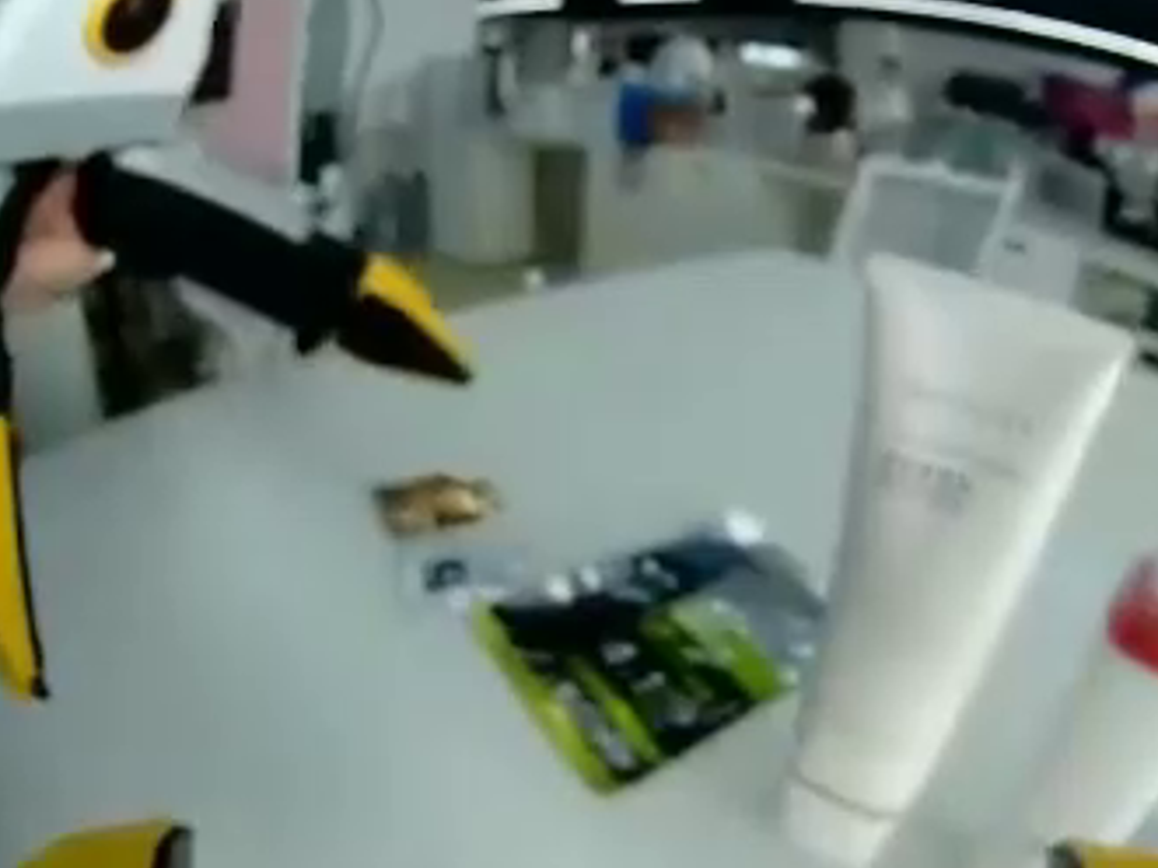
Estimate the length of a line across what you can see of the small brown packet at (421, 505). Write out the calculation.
Actual size ≈ 6.5 cm
Edges: (380, 515), (492, 489)
Apparent size = √((492 - 380)² + (515 - 489)²) = 115 px
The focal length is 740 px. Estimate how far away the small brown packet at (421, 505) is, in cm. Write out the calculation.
Distance from the camera = focal length × actual size / apparent size = 740 × 6.5 / 115 = 41.8 cm
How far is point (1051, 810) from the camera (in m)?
0.168
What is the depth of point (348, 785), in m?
0.242
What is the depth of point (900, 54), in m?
4.050
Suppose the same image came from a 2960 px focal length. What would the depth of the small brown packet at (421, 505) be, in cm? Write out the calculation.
Distance from the camera = focal length × actual size / apparent size = 2960 × 6.5 / 115 = 167.3 cm
